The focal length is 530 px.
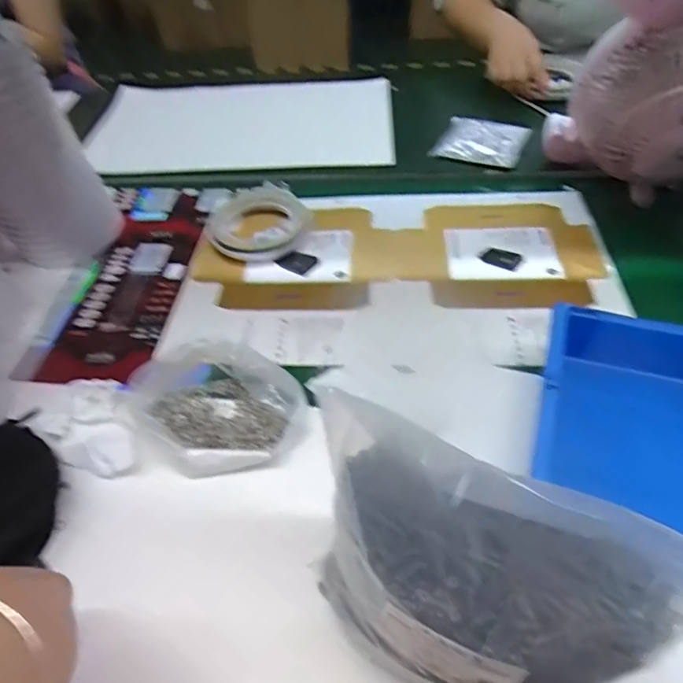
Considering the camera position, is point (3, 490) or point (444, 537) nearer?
point (444, 537)

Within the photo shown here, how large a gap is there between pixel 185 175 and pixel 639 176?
1.962 feet

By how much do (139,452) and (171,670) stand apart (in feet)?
0.557

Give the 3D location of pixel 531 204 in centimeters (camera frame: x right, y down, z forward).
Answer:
(24.4, -17.5, 68.2)

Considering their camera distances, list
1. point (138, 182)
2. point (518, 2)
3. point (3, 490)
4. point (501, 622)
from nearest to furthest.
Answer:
point (501, 622) → point (3, 490) → point (138, 182) → point (518, 2)

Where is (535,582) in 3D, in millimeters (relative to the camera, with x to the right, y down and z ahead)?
(89, 111, 243)

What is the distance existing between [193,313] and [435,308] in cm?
26.9

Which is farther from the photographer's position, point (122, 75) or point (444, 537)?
point (122, 75)

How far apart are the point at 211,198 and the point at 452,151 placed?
0.348 metres

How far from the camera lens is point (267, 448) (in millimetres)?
451

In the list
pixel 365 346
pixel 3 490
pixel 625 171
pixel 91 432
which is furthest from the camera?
pixel 625 171

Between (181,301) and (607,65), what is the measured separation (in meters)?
0.547

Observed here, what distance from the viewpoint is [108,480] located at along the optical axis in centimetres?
44.6

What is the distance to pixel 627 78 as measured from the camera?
586 millimetres

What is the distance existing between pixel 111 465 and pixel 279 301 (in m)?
0.253

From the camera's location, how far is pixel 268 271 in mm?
642

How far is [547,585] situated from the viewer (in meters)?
0.243

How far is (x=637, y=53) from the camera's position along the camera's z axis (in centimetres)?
56.6

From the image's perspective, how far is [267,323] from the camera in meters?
0.585

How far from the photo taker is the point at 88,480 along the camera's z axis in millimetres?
453

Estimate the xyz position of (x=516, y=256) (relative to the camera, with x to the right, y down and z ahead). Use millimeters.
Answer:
(208, -101, 629)

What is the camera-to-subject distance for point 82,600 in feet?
1.282

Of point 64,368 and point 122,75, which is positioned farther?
point 122,75
